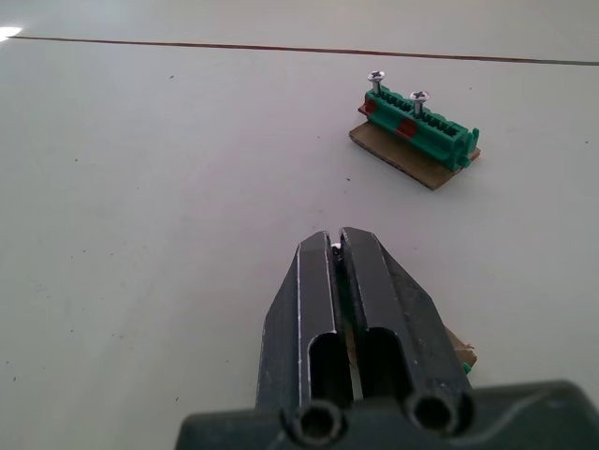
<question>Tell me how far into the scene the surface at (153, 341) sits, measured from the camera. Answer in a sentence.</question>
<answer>The distance from the camera to the surface at (153, 341) comes out to 11.4 centimeters.</answer>
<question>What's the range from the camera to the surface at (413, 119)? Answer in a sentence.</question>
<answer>The picture puts the surface at (413, 119) at a depth of 12.9 centimeters.</answer>
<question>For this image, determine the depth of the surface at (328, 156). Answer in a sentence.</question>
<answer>The picture puts the surface at (328, 156) at a depth of 15.2 centimeters.</answer>
